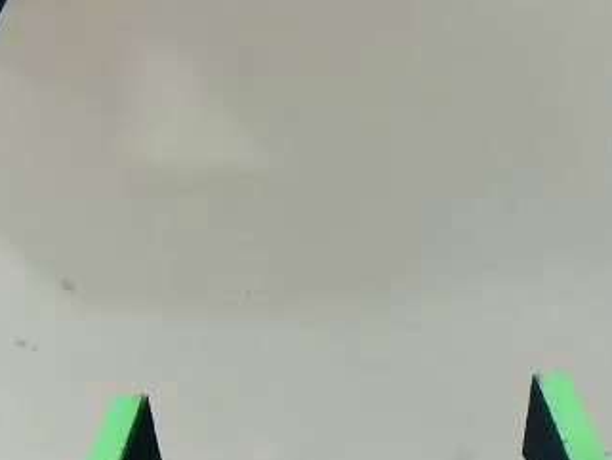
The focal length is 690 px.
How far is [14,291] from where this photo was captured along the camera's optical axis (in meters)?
0.490

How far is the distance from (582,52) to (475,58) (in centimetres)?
7.6

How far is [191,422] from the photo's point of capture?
44.3 centimetres

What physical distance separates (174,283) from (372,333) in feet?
0.457

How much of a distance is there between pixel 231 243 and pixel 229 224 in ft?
0.044

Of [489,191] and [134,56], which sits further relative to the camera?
[134,56]

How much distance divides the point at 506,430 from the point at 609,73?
0.244 m

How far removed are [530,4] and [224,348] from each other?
12.52 inches

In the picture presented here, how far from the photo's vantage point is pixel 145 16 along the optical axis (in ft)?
1.700

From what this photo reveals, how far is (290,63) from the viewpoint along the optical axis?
0.482 metres

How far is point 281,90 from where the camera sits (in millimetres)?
479

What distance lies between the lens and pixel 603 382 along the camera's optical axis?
39.4 centimetres

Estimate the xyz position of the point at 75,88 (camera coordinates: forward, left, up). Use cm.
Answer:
(51.6, 18.2, 11.0)

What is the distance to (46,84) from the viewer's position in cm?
52.4

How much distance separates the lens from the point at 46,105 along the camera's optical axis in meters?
0.520

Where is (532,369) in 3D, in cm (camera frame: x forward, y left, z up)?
(40.6, -14.0, -8.7)

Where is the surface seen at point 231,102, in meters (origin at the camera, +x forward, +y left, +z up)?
(0.485, 0.053, 0.091)

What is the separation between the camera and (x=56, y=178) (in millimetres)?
503

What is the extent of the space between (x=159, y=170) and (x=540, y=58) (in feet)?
0.918
